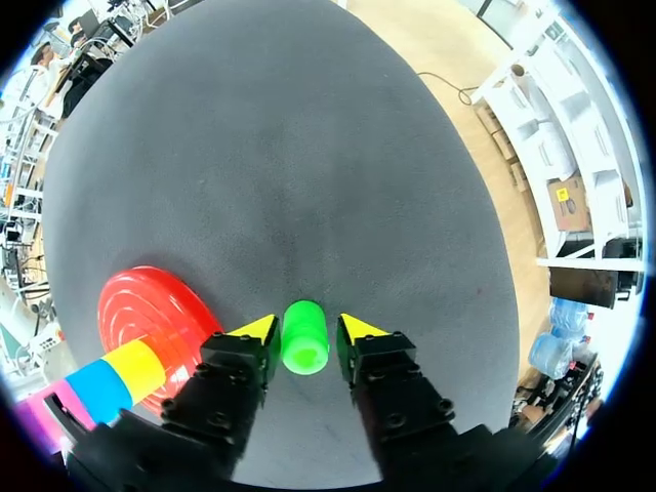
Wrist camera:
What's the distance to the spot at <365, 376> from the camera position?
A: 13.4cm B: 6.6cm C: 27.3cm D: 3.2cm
B
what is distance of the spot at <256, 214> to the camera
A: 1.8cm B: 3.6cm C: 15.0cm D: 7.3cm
C
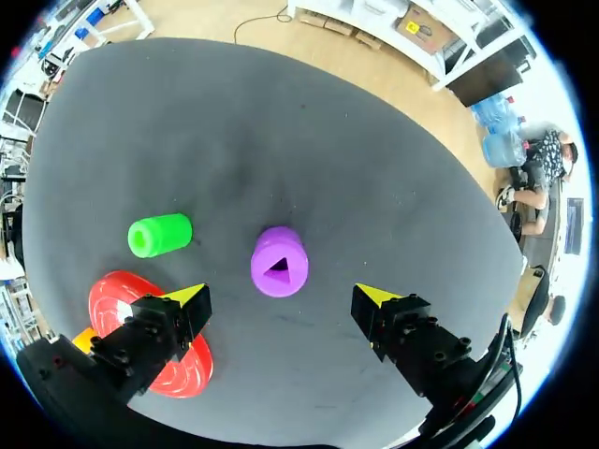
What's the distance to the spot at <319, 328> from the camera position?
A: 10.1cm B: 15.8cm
B
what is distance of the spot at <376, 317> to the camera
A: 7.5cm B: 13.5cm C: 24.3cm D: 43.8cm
A
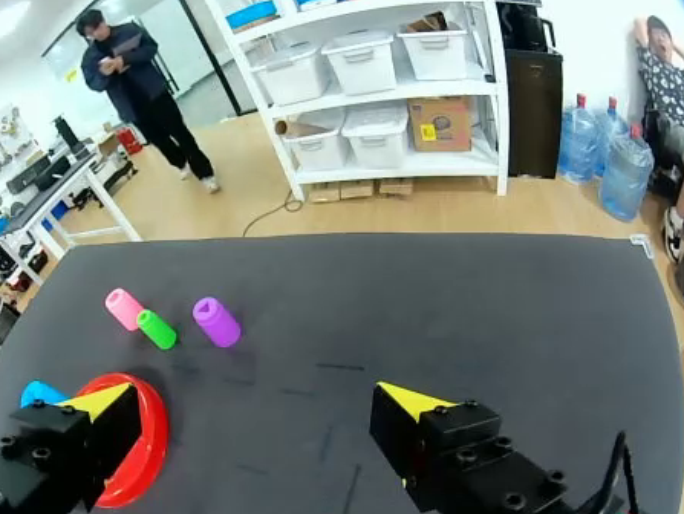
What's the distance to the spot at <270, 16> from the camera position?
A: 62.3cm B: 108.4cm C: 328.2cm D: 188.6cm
B
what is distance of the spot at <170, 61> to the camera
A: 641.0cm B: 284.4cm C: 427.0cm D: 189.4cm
B
